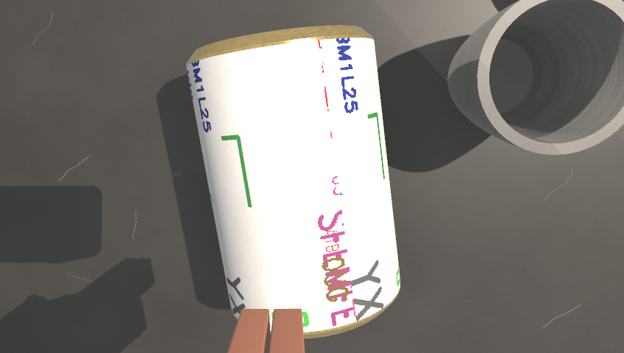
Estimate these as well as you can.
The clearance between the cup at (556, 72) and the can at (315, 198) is 30 mm.
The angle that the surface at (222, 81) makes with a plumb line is 62°.
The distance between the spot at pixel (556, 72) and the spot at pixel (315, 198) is 121 mm.
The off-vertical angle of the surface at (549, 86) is 8°.
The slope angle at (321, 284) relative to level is 12°.
